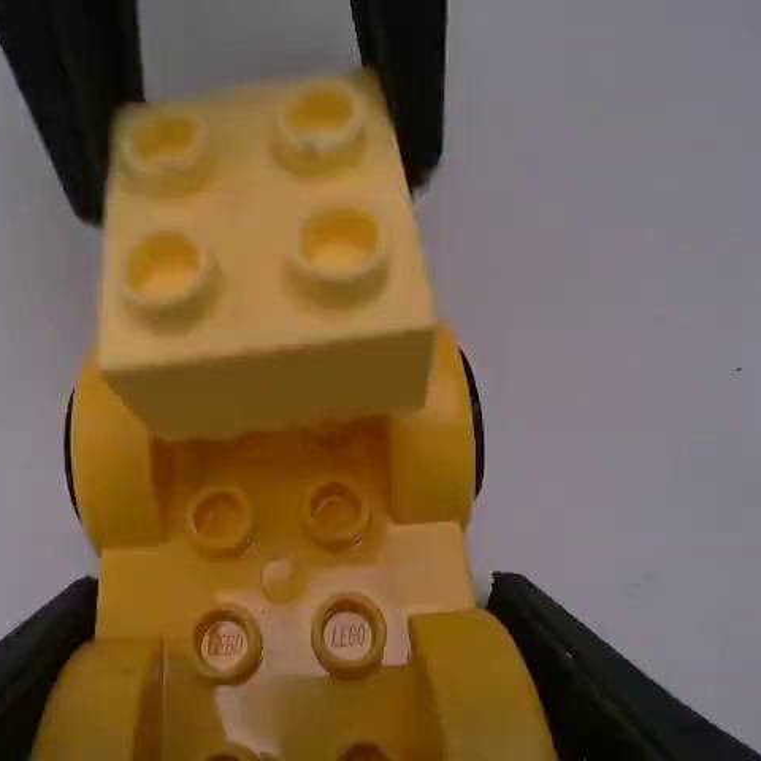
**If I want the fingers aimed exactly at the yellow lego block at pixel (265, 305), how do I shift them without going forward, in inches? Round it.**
Shift it 0 in to the left and 2 in up.

